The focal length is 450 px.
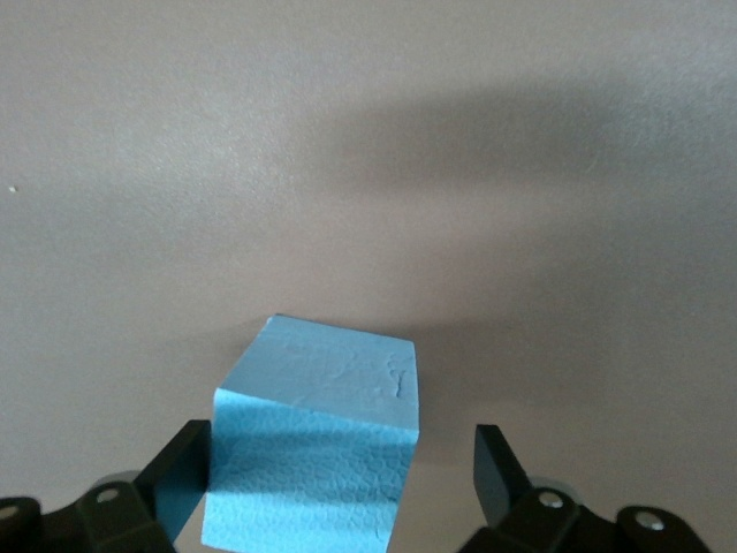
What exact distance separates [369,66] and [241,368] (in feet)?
0.36

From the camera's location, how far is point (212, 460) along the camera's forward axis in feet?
0.45

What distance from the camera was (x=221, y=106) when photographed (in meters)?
0.16

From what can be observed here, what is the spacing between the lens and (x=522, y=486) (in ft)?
0.38

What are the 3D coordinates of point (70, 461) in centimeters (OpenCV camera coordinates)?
(-13.9, 8.3, 20.3)

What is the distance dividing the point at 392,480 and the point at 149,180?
0.14m

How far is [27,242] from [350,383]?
0.464ft

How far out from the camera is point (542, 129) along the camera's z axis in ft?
0.50

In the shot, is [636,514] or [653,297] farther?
[653,297]

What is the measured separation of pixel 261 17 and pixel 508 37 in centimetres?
8.2

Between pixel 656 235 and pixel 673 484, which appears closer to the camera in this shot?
pixel 656 235

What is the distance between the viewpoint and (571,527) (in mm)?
96

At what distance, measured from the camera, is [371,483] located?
0.444 feet

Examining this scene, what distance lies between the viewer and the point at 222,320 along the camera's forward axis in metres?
0.18

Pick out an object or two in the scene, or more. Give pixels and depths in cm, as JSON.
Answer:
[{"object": "blue block", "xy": [317, 455], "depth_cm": 13.4}]

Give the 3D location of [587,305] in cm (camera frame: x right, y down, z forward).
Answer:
(8.2, 0.9, 17.0)

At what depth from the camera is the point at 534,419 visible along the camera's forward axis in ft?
0.60

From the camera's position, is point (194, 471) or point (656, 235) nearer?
point (194, 471)
